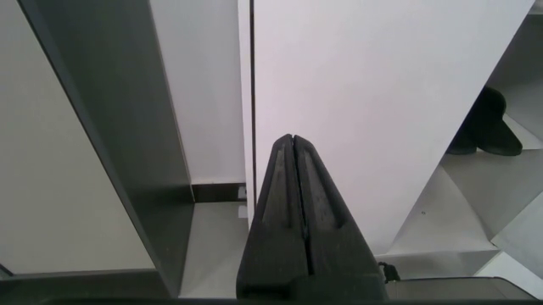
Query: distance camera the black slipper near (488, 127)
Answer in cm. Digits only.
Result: 53.8
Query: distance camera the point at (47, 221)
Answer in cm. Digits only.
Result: 45.7
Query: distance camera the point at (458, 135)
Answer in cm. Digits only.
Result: 52.0
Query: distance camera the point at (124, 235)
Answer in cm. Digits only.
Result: 49.6
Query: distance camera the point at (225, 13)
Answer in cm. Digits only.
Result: 56.4
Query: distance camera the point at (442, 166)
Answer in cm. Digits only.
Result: 81.4
